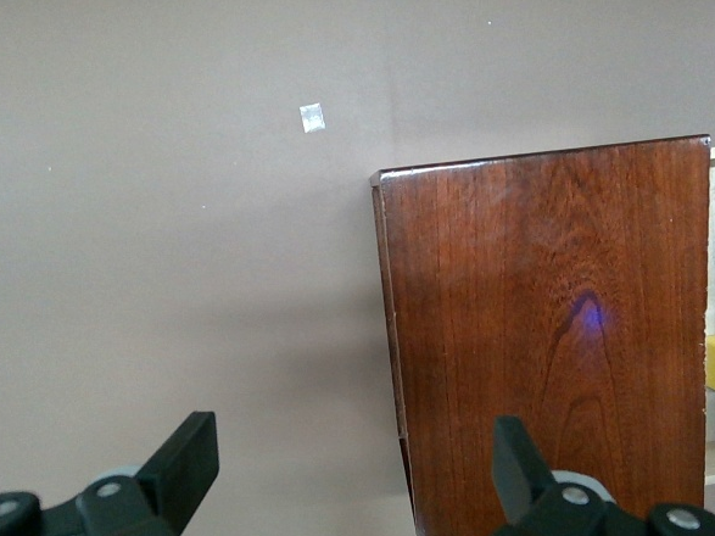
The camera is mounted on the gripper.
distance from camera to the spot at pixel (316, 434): 24 in
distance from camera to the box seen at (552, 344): 15 in
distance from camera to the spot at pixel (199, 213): 22 in
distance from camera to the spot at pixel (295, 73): 21 in
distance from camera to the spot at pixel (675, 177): 14 in
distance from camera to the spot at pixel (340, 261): 23 in
